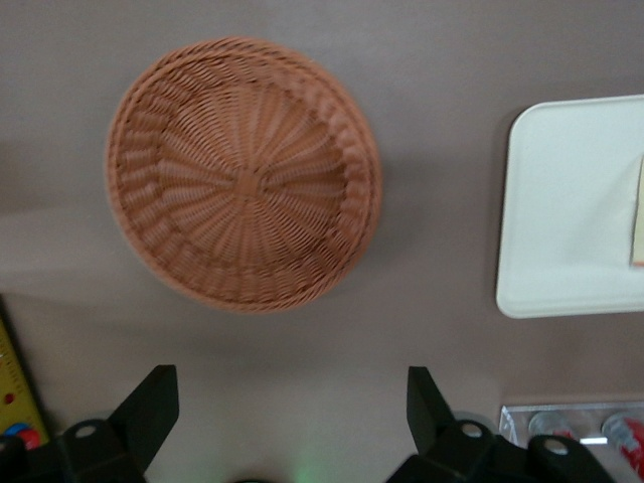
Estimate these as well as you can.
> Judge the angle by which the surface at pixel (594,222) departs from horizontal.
about 1 degree
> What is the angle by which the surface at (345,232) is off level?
about 55 degrees
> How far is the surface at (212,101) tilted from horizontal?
about 2 degrees
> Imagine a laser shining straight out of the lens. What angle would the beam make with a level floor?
about 69 degrees
